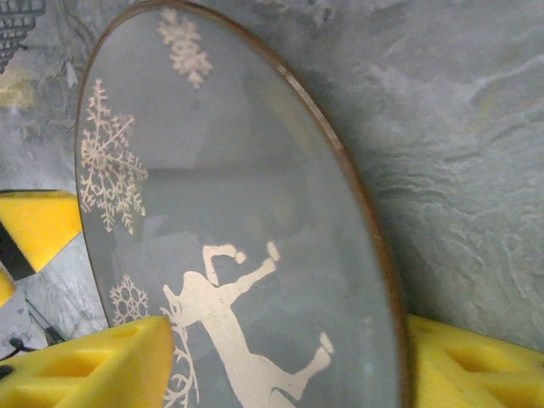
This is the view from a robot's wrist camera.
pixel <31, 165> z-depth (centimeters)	38.7
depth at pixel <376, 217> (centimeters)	6.8
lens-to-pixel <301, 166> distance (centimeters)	8.7
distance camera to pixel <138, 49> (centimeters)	12.8
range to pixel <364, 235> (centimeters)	7.1
